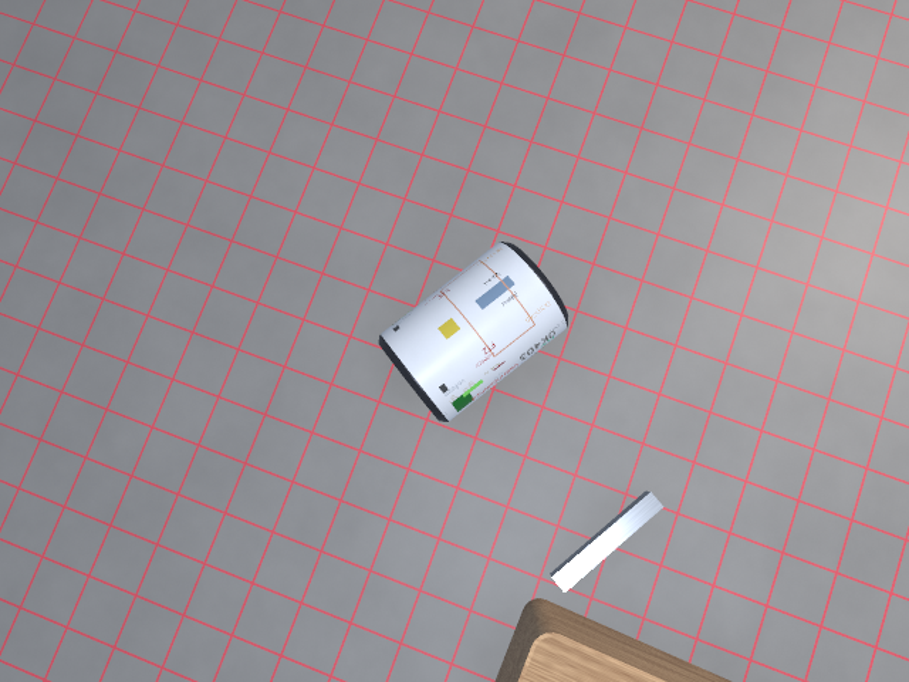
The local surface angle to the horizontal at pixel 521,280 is 2 deg.
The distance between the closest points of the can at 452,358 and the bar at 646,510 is 12.1 centimetres.
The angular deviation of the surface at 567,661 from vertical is 90 deg.
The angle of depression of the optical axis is 80 deg.
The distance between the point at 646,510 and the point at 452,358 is 16.9 centimetres.
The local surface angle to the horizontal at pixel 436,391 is 33 deg.
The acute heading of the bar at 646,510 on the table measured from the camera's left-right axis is 40 deg.
